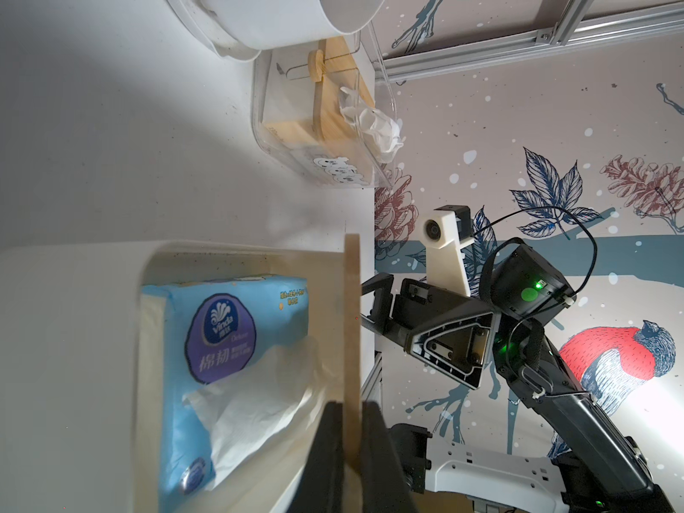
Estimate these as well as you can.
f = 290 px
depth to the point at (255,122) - 28 centimetres
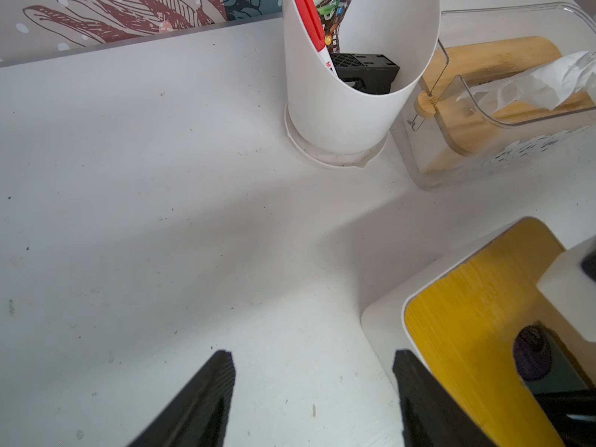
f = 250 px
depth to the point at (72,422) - 20 centimetres
